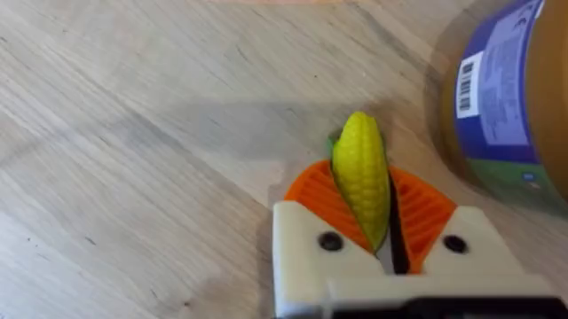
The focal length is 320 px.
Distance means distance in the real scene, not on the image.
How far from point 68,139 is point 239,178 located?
102 millimetres

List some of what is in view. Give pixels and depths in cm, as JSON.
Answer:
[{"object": "vegetable", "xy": [360, 164], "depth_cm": 19.1}]

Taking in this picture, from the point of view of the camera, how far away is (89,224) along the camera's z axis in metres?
0.191

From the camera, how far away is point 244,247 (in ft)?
0.655

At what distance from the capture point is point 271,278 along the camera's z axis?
0.660ft

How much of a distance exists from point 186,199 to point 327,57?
0.410 ft

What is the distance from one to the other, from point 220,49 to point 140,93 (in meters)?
0.055

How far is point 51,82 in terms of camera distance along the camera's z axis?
19.0 cm

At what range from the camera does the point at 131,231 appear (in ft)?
0.635

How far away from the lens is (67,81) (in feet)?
0.625

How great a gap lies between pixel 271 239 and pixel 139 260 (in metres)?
0.080

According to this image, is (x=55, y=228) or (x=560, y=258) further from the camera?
(x=560, y=258)

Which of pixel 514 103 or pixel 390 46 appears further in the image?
pixel 390 46

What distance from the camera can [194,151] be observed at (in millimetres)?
197

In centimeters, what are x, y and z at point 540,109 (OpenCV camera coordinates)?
(9.8, -2.0, 12.2)

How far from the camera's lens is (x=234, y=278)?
19.9cm

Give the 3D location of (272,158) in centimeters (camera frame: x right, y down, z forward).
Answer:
(-0.6, -0.3, 20.1)

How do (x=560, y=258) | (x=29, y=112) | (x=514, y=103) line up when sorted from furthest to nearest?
(x=560, y=258), (x=29, y=112), (x=514, y=103)
